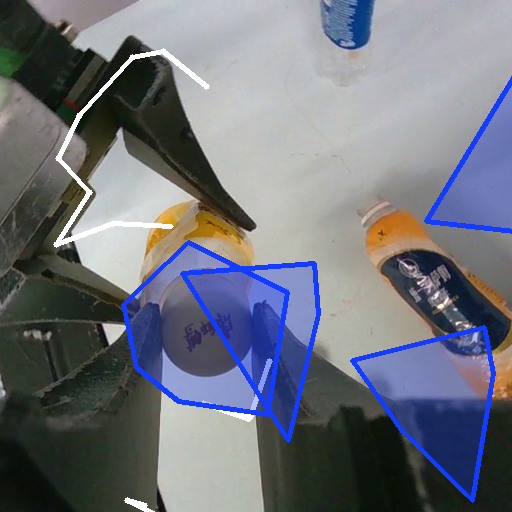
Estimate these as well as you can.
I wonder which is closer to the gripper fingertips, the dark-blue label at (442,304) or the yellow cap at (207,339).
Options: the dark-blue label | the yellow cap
the yellow cap

